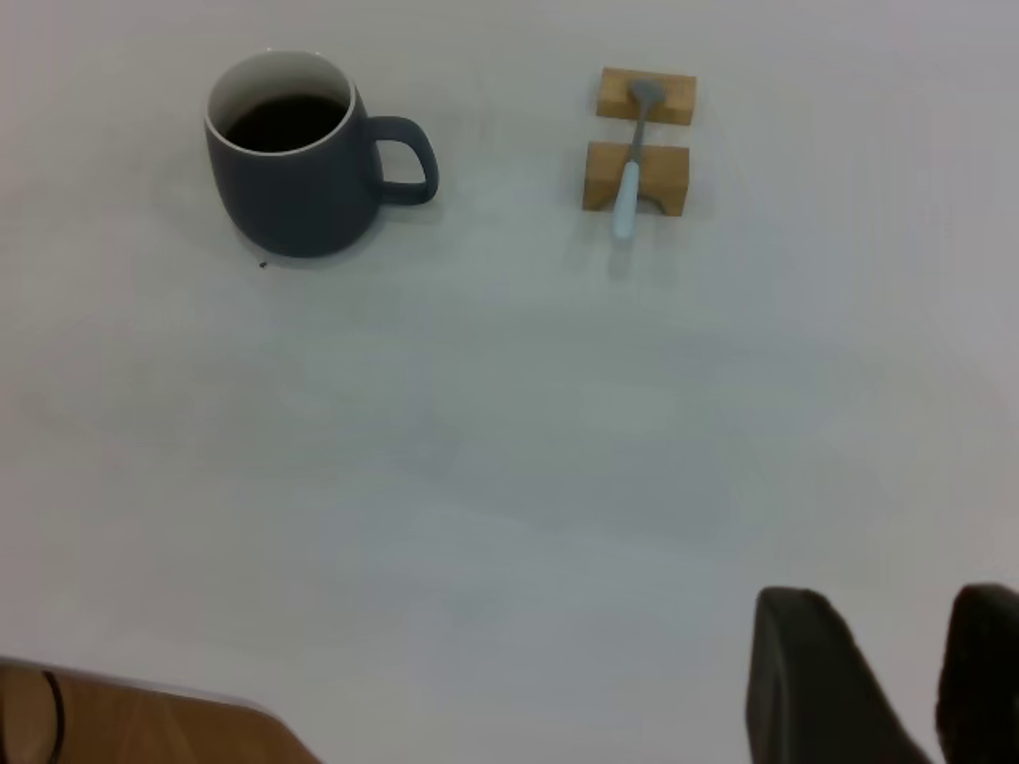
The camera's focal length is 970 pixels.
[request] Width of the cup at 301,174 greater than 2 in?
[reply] yes
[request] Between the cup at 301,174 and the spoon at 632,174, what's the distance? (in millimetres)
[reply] 183
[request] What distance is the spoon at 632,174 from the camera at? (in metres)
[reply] 0.547
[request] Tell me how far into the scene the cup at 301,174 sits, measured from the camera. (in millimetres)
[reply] 511
